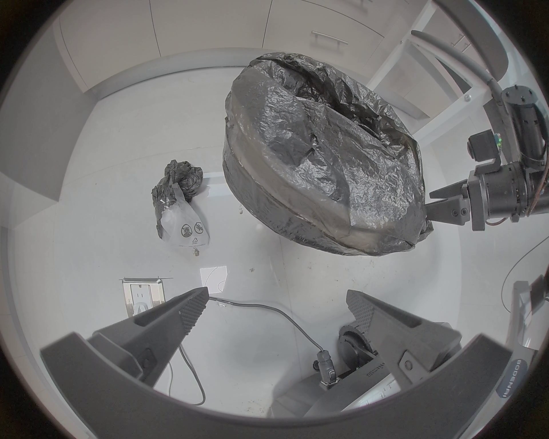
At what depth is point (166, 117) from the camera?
342 mm

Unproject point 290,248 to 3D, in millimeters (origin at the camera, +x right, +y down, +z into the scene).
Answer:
(35, 67, 340)

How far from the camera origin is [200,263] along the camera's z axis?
0.954 feet

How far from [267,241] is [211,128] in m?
0.357

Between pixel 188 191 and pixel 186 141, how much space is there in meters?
0.172

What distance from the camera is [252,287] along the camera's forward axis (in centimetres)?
30.4

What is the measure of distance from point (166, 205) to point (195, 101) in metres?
0.405

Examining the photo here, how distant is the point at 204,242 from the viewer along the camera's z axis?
0.289m

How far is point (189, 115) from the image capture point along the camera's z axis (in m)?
0.359

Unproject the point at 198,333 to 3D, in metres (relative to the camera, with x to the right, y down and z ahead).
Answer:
(-0.171, 0.255, 0.254)

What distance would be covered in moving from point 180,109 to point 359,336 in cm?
79.8

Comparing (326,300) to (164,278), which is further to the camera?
(326,300)

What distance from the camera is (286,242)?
1.121ft

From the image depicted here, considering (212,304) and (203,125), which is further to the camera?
(203,125)

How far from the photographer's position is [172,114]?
1.143 ft

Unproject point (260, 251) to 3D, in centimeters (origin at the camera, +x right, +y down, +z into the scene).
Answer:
(-3.2, 7.0, 32.5)

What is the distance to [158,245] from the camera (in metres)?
0.276

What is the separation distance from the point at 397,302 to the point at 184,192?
719 millimetres

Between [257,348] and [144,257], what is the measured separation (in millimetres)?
333

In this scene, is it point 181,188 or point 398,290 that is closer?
point 181,188

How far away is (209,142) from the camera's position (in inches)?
13.98
